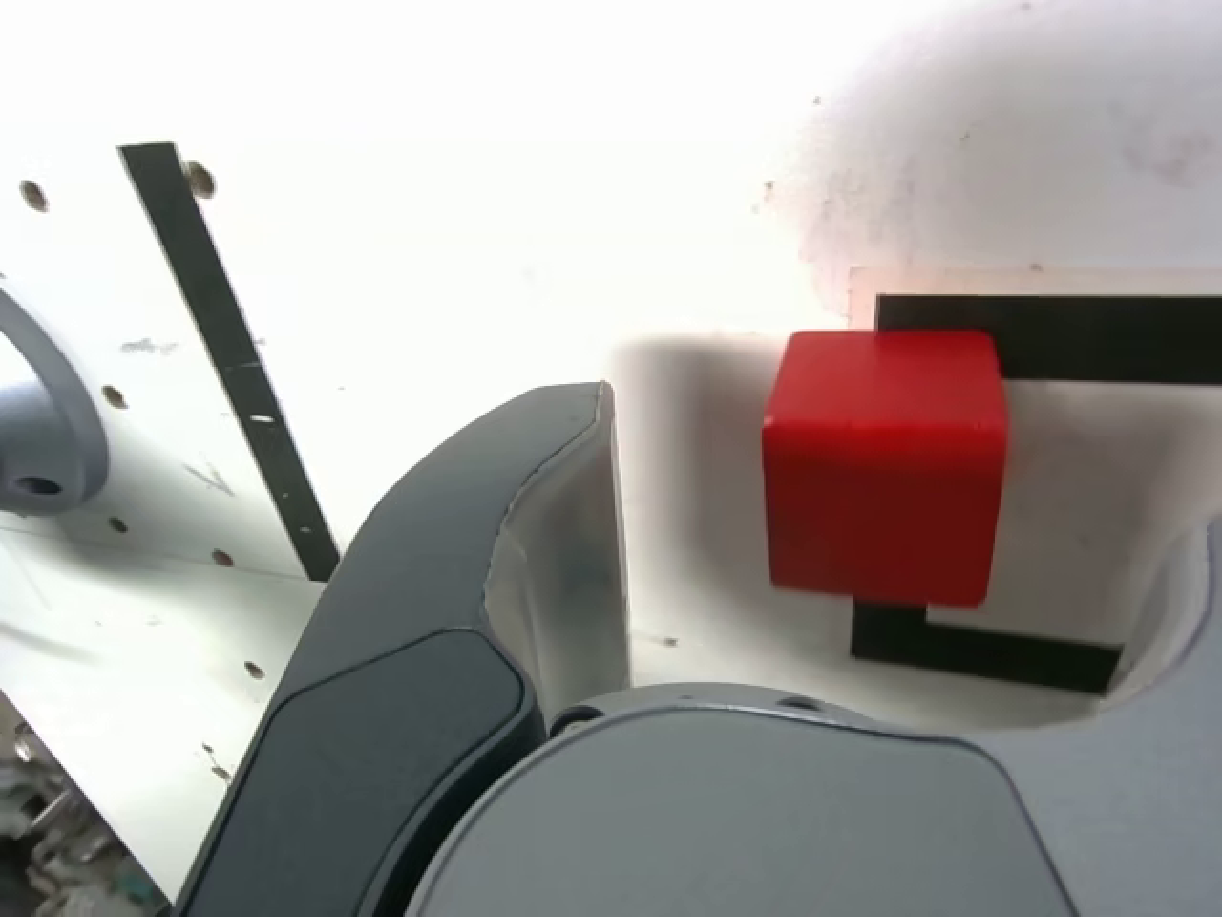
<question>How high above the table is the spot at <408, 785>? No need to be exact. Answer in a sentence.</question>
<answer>The spot at <408, 785> is 5 inches above the table.</answer>
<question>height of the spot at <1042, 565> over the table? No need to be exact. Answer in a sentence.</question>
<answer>Measured up from the table, the spot at <1042, 565> is at 0 inches.</answer>
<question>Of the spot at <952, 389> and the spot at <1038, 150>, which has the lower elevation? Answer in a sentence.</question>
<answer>The one that's lower is the spot at <1038, 150>.</answer>
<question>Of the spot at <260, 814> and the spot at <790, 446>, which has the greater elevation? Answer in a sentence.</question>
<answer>Of the spot at <260, 814> and the spot at <790, 446>, the spot at <260, 814> is higher.</answer>
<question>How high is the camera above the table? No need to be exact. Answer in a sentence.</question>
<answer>The lens's height over the table is 6 inches.</answer>
